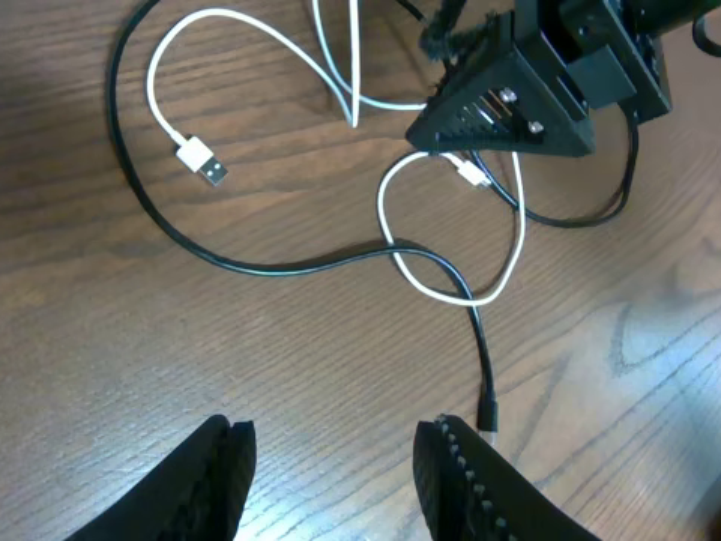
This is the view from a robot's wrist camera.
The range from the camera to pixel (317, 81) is 29.6 cm.
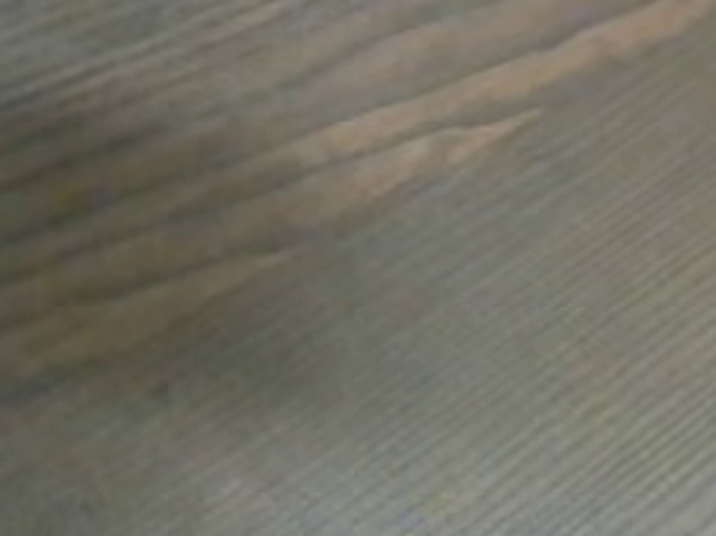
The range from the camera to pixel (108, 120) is 32.4 cm.
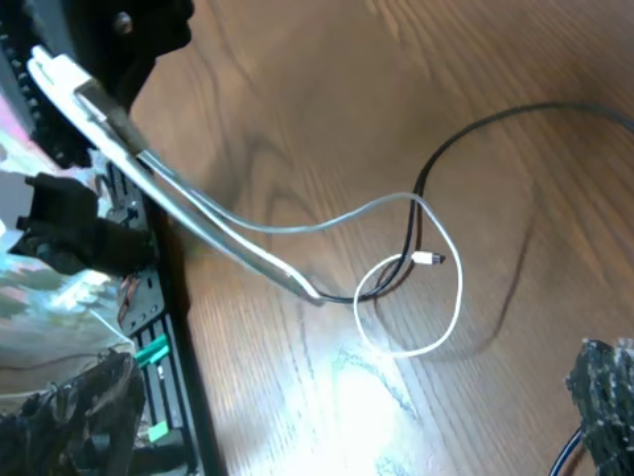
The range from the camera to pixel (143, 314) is 51.7 cm.
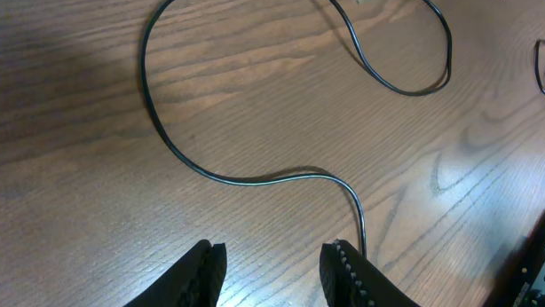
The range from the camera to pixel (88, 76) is 21.7 cm.
